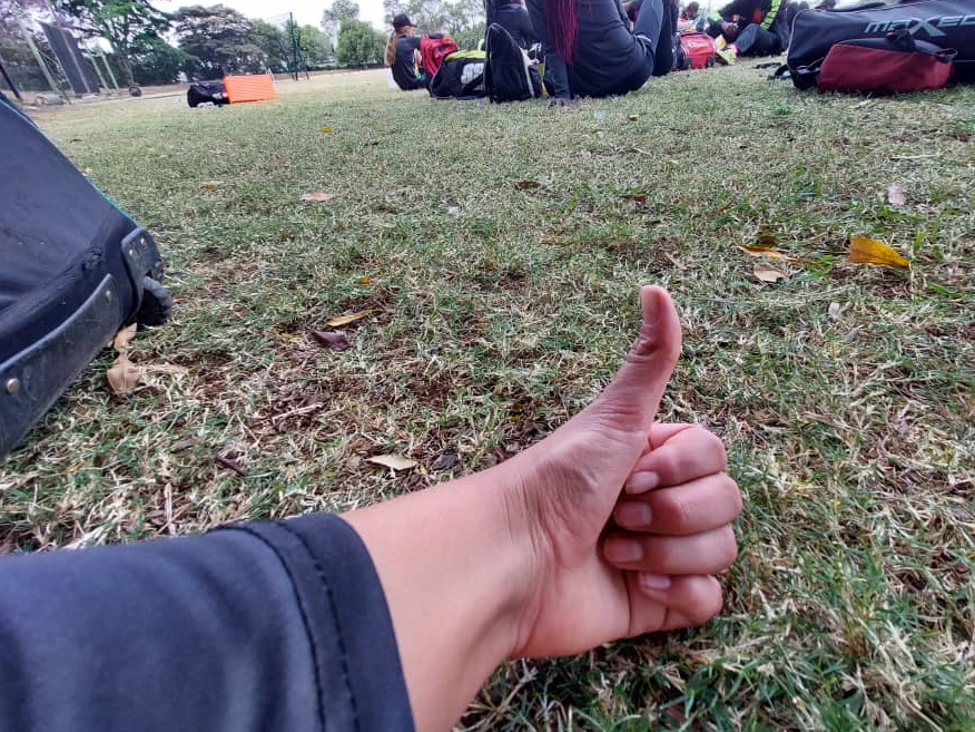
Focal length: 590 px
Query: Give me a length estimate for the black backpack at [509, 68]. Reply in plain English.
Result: Probably 0.44 m.
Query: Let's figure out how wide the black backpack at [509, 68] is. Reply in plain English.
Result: Around 0.27 m, I'd say.
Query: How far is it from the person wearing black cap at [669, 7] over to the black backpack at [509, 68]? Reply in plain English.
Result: It's about 1.30 m.
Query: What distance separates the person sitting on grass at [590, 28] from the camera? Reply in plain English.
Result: Estimated at 2.89 m.
